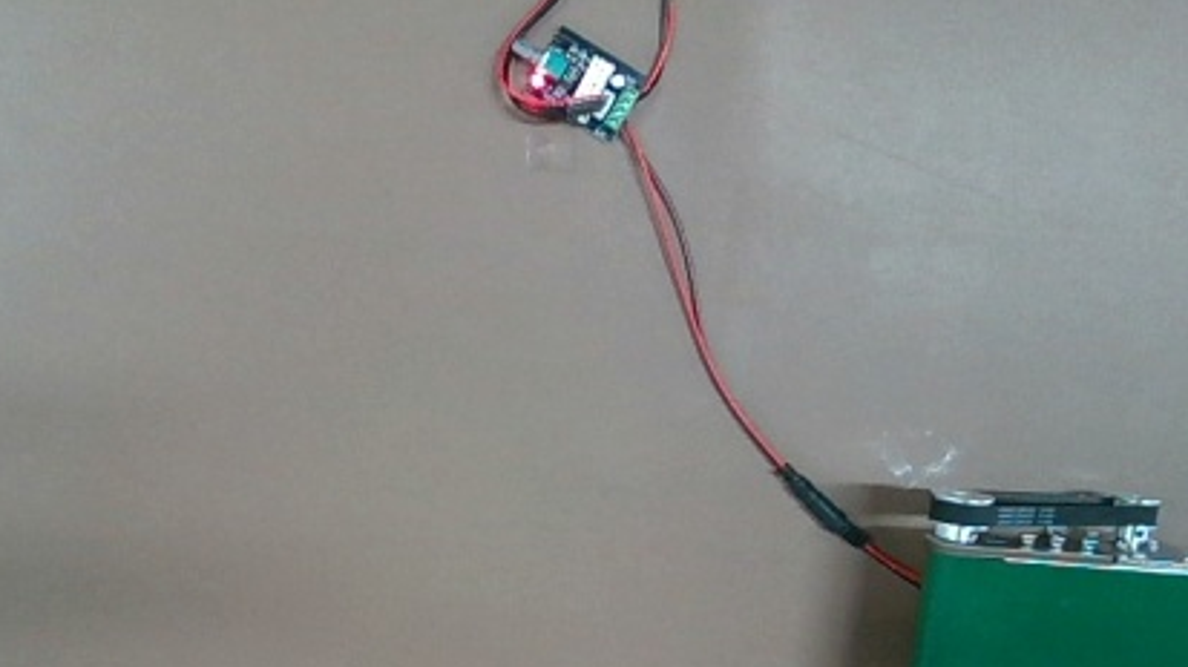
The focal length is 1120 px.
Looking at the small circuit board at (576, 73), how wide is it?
I'd say 32 millimeters.

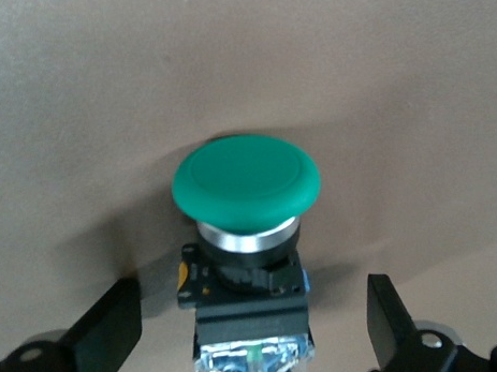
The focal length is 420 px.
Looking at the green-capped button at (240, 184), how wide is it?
I'd say 38 millimeters.

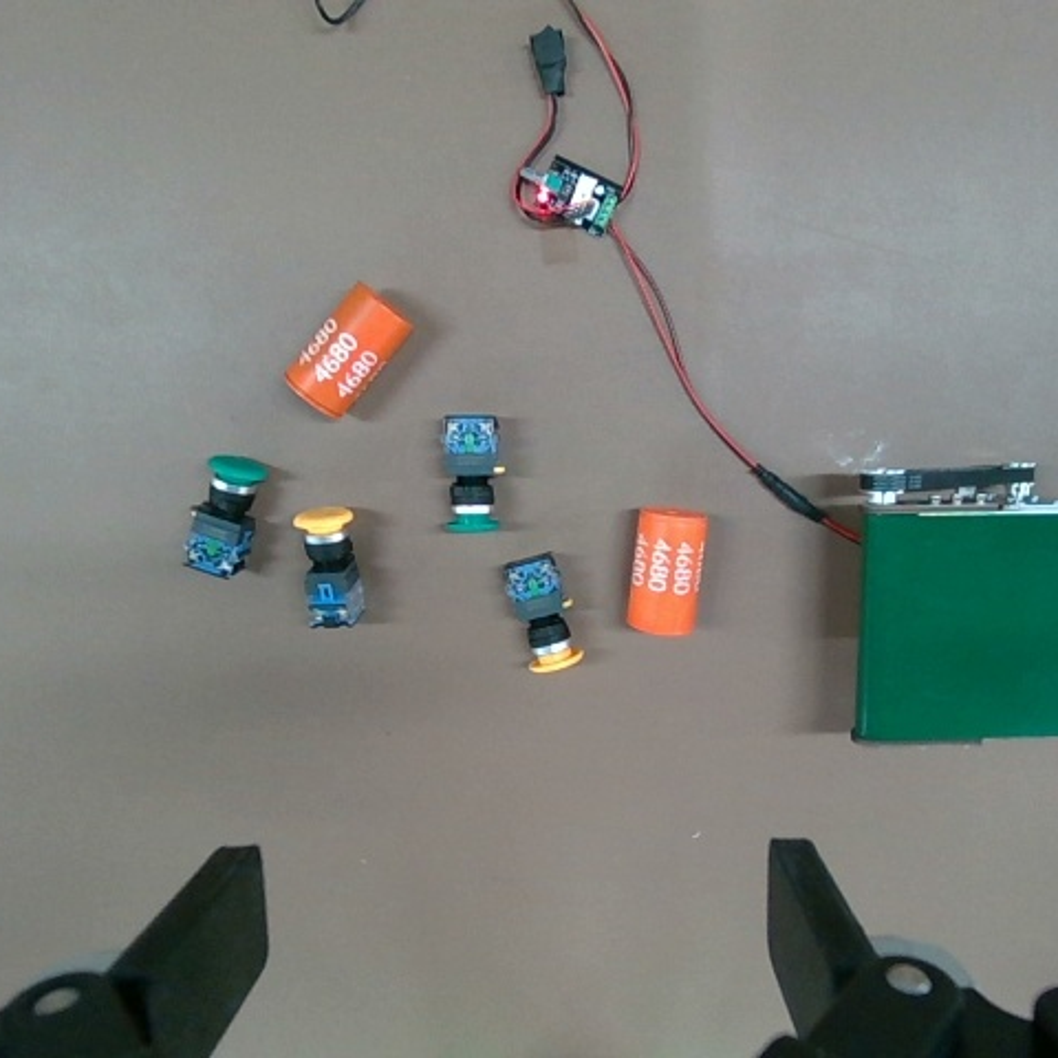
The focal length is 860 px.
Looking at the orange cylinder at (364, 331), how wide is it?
I'd say 46 millimeters.

